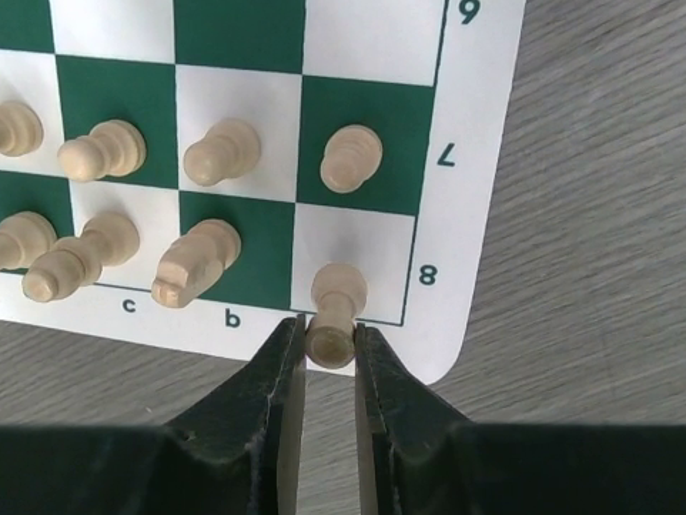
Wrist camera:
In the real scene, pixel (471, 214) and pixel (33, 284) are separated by 12 cm, point to point.
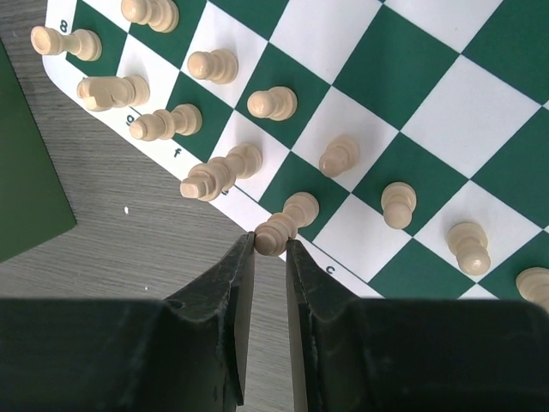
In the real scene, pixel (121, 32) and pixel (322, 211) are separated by 15 cm, point to point.
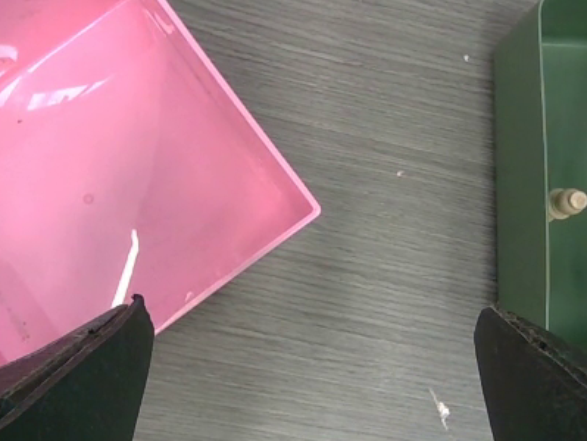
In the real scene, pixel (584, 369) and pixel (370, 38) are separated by 24 cm, point to point.
